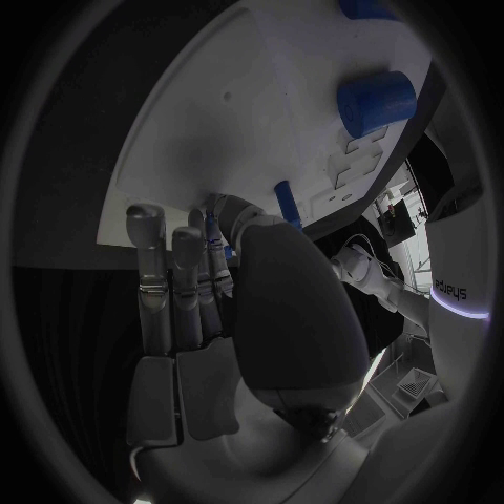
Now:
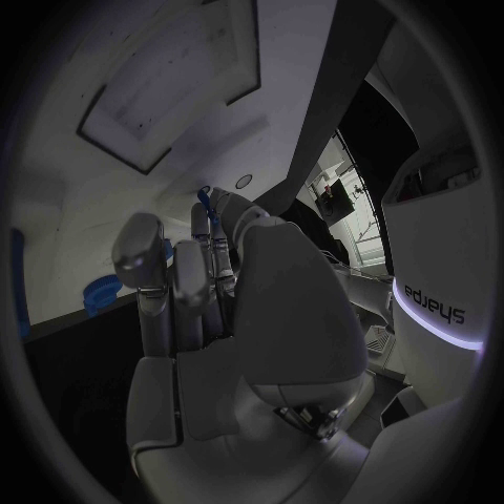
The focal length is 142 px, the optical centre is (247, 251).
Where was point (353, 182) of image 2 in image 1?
[416, 204]
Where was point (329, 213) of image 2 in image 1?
[390, 233]
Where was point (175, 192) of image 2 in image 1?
[323, 196]
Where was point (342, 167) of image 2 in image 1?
[406, 187]
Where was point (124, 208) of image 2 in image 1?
[302, 196]
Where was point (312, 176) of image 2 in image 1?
[376, 194]
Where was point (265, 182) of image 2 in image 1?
[353, 198]
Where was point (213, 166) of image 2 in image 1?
[342, 189]
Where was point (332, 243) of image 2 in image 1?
[390, 264]
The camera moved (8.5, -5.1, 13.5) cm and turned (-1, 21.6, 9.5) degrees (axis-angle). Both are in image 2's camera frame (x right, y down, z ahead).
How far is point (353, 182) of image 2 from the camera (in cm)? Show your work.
Match in image 1: (416, 204)
Lens distortion: too large to triangulate
Depth ≈ 228.2 cm
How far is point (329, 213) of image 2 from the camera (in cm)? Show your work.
Match in image 1: (390, 233)
Lens distortion: too large to triangulate
Depth ≈ 153.9 cm
